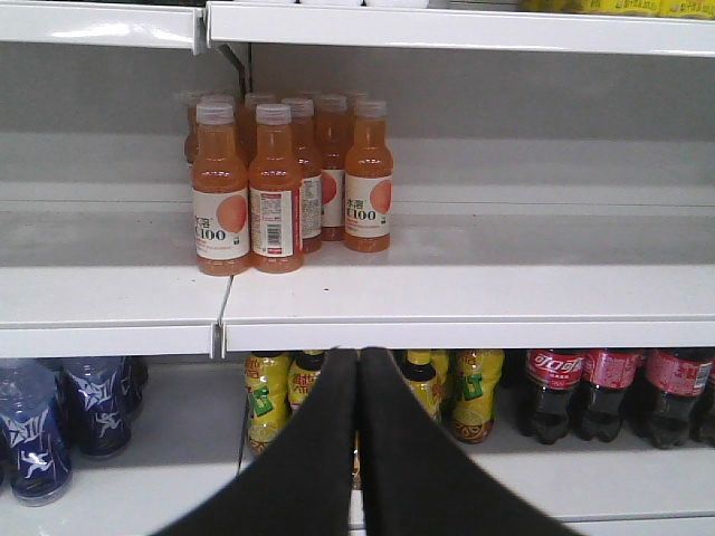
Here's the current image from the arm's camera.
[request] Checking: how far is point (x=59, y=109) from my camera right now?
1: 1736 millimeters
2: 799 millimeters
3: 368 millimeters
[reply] 2: 799 millimeters
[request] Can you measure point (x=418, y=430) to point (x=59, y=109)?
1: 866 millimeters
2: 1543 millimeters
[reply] 1: 866 millimeters
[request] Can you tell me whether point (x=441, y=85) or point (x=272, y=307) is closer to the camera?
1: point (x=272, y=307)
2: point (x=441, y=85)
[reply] 1: point (x=272, y=307)
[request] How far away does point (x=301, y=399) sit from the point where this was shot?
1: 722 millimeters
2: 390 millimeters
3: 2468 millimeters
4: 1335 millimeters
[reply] 1: 722 millimeters
